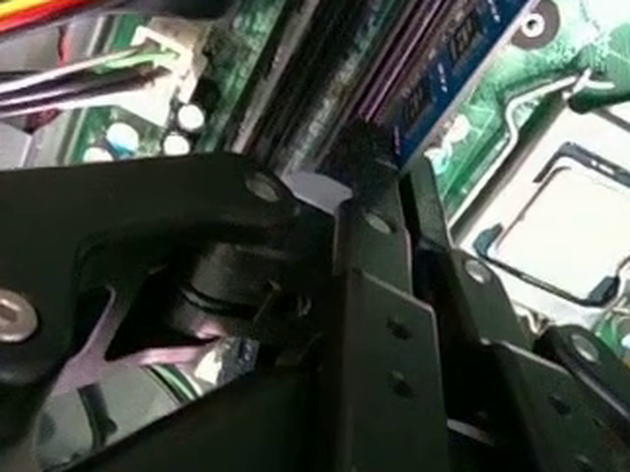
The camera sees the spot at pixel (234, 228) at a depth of 10.9 cm.
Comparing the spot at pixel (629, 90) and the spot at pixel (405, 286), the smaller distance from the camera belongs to the spot at pixel (405, 286).
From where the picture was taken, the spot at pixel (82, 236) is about 8.9 cm away.
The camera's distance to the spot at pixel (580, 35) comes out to 16.5 cm.
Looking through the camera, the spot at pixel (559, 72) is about 17.0 cm away.
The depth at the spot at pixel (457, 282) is 12.4 cm.
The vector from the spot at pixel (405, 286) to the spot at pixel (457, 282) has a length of 1.3 cm.
